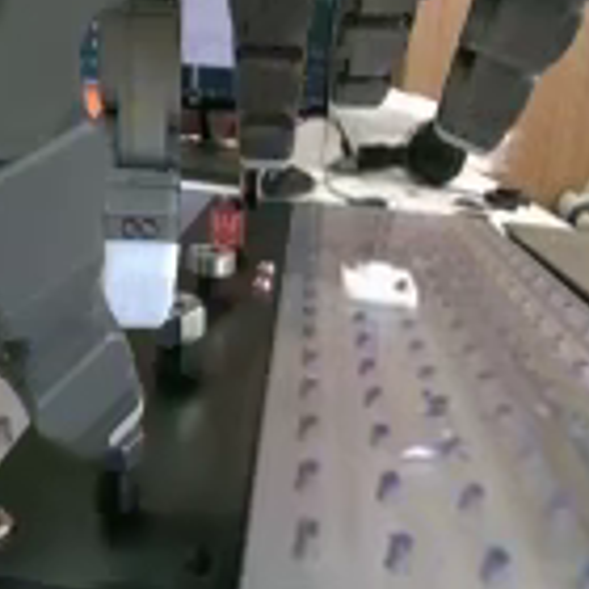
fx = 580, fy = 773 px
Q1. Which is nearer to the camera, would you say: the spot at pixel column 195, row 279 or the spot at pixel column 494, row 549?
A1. the spot at pixel column 494, row 549

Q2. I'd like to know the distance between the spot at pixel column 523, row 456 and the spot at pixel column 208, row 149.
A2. roughly 1.055m

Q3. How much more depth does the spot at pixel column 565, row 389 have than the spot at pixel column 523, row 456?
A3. roughly 0.050m

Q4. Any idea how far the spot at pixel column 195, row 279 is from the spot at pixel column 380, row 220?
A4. roughly 0.246m

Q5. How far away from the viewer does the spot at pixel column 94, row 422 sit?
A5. roughly 0.104m

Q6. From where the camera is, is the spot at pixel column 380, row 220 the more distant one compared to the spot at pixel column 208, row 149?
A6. no

